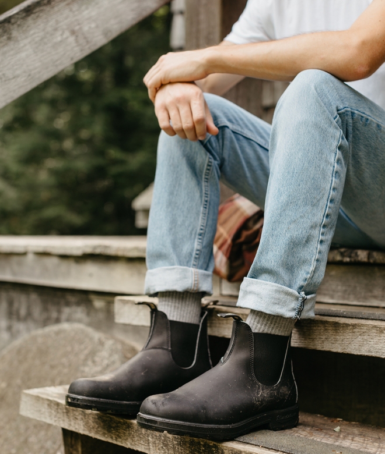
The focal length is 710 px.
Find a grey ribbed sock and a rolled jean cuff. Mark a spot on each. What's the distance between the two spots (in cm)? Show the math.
Grey ribbed sock: pixel (270, 323), depth ≈ 124.4 cm
Rolled jean cuff: pixel (275, 299), depth ≈ 120.9 cm
Gap in the image plane ≈ 4.7 cm
Depth gap = 124.4 - 120.9 = 3.5 cm
Distance = √(gap in the image plane² + depth gap²) = √(4.7² + 3.5²) = 5.9 cm
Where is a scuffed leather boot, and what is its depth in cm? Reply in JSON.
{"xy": [226, 396], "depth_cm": 119.8}
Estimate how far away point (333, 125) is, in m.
1.25
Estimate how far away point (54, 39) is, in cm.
165.1
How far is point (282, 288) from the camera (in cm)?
120.8
